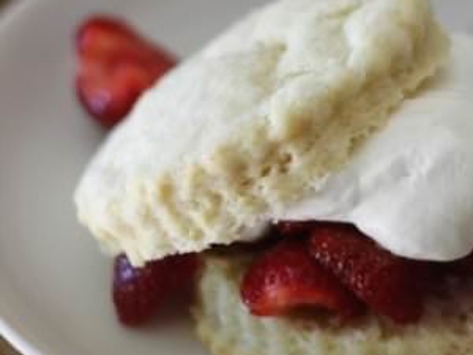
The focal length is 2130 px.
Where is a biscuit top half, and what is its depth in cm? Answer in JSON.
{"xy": [259, 117], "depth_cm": 38.6}
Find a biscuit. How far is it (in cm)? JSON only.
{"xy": [391, 354], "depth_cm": 39.1}
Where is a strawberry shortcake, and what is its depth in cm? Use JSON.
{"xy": [369, 207], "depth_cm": 38.4}
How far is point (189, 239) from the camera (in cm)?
38.7
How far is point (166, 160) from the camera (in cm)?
38.9
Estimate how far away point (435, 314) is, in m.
0.39
